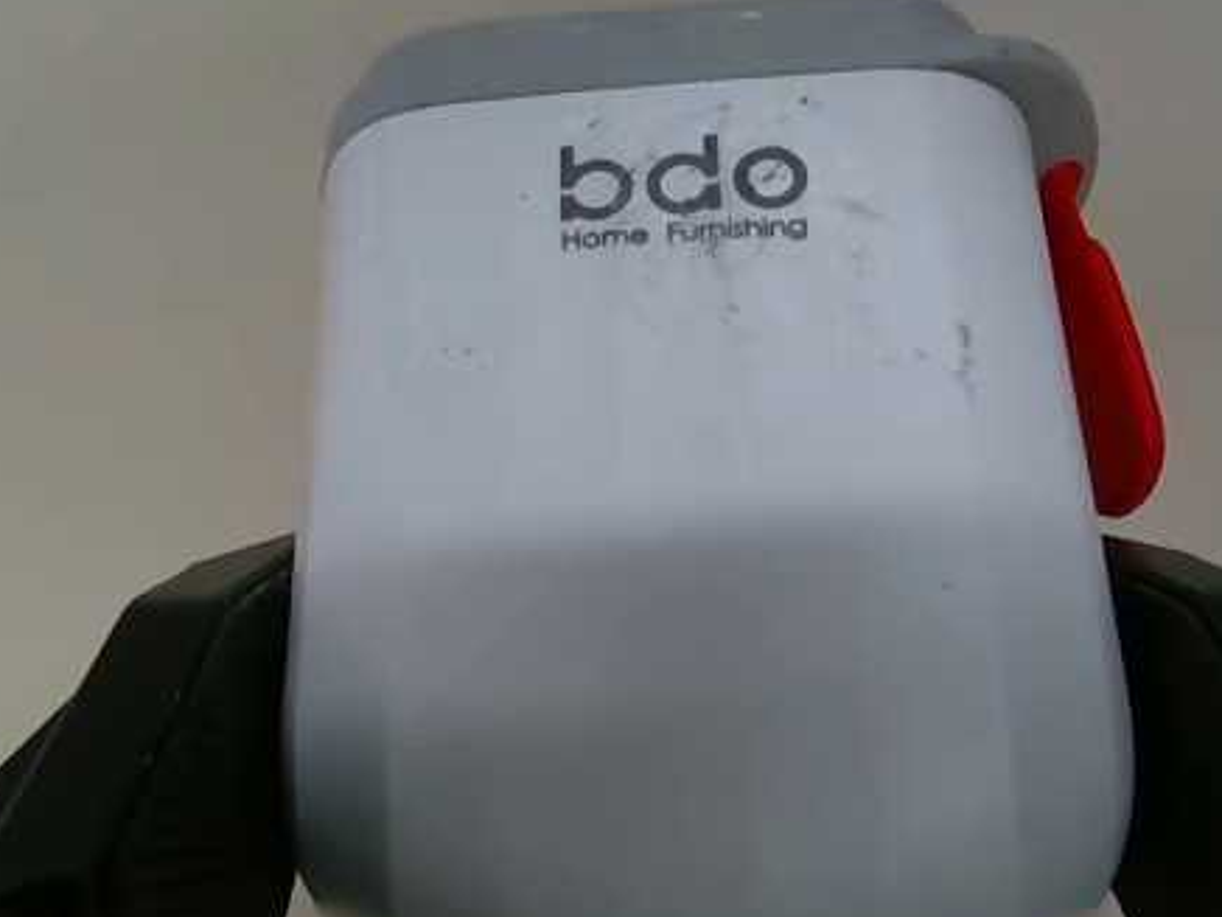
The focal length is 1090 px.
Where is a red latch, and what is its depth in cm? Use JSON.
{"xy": [1100, 377], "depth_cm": 9.5}
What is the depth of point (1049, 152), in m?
0.096
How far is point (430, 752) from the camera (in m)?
0.073
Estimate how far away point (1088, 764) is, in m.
0.072
